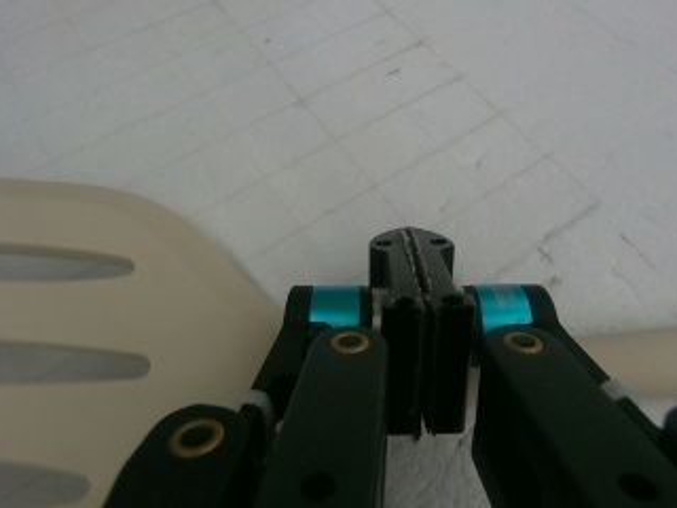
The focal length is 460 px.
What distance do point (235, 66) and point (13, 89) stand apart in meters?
0.07

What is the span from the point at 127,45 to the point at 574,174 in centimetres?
14.3

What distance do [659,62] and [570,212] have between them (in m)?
0.07

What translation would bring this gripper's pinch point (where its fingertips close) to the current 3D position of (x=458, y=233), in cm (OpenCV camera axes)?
(1.7, -1.2, 0.4)

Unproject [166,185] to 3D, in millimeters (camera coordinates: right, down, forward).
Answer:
(-46, -18, 125)

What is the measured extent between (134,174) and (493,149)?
0.327 feet

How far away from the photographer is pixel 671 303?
105 mm

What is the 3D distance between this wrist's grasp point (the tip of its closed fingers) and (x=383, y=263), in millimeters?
22

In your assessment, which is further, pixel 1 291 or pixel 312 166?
pixel 312 166

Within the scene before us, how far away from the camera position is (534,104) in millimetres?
136

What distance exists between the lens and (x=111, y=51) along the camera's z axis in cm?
15.0

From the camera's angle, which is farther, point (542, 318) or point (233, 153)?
point (233, 153)

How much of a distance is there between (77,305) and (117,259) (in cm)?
1.2

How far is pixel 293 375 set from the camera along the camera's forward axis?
7.1cm

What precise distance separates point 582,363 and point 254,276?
6.6 centimetres

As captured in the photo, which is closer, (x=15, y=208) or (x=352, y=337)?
(x=352, y=337)

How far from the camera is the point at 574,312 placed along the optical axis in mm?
105

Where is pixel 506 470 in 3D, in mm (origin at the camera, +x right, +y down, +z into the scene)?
(24, 30, 63)

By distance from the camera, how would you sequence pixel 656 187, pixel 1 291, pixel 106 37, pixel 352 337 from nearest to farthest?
pixel 352 337
pixel 1 291
pixel 656 187
pixel 106 37

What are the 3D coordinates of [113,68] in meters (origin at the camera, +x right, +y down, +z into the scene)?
(-0.070, -0.058, 0.146)

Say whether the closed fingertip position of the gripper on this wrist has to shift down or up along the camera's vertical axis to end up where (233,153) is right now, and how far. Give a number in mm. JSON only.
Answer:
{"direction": "up", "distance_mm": 34}

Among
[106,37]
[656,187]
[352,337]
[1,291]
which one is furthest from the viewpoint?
[106,37]

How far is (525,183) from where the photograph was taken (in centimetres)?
12.2

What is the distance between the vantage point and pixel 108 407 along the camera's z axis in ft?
0.29

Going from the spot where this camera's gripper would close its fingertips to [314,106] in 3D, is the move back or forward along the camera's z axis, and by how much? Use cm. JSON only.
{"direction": "forward", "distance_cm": 2.5}

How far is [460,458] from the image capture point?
91mm

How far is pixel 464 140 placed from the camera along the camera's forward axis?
0.425 feet
